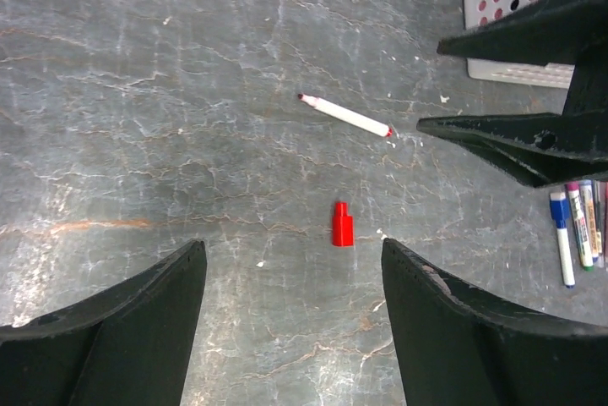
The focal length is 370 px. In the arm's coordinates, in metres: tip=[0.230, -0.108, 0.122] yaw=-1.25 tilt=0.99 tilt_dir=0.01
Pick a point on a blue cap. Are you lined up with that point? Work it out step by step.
Blue cap: at (559, 202)
Spot straight below the gripper: (224, 237)
Offset right in the image ≈ 0.366 m
Offset up in the image ≈ 0.029 m
Image right, in the arm's axes = (cos(yaw), sin(yaw)) = (cos(-1.25), sin(-1.25)) = (0.315, -0.949)
Image up, in the arm's axes = (-sin(yaw), cos(yaw)) = (0.949, 0.315)
Move = offset right × image right + offset up × image up = 0.366 × (0.315, -0.949) + 0.029 × (0.949, 0.315) = (0.143, -0.338) m
Target = tip + move = (0.230, -0.108) + (0.143, -0.338) = (0.373, -0.446) m
Distance to move = √(0.143² + (-0.338)²) = 0.367 m
Lined up (within 0.02 m)? 0.367 ≥ 0.02, so no
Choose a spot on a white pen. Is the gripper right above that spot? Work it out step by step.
White pen: at (320, 105)
Spot straight below the gripper: (224, 237)
Offset right in the image ≈ 0.069 m
Offset up in the image ≈ 0.098 m
Image right, in the arm's axes = (cos(yaw), sin(yaw)) = (cos(-1.25), sin(-1.25)) = (0.315, -0.949)
Image up, in the arm's axes = (-sin(yaw), cos(yaw)) = (0.949, 0.315)
Move = offset right × image right + offset up × image up = 0.069 × (0.315, -0.949) + 0.098 × (0.949, 0.315) = (0.115, -0.035) m
Target = tip + move = (0.230, -0.108) + (0.115, -0.035) = (0.345, -0.143) m
Distance to move = √(0.115² + (-0.035)²) = 0.120 m
Lined up (within 0.02 m)? 0.120 ≥ 0.02, so no
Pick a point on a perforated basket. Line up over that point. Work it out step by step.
Perforated basket: at (551, 75)
Spot straight below the gripper: (224, 237)
Offset right in the image ≈ 0.303 m
Offset up in the image ≈ 0.148 m
Image right, in the arm's axes = (cos(yaw), sin(yaw)) = (cos(-1.25), sin(-1.25)) = (0.315, -0.949)
Image up, in the arm's axes = (-sin(yaw), cos(yaw)) = (0.949, 0.315)
Move = offset right × image right + offset up × image up = 0.303 × (0.315, -0.949) + 0.148 × (0.949, 0.315) = (0.236, -0.241) m
Target = tip + move = (0.230, -0.108) + (0.236, -0.241) = (0.466, -0.349) m
Distance to move = √(0.236² + (-0.241)²) = 0.337 m
Already lined up (within 0.02 m)? 0.337 ≥ 0.02, so no
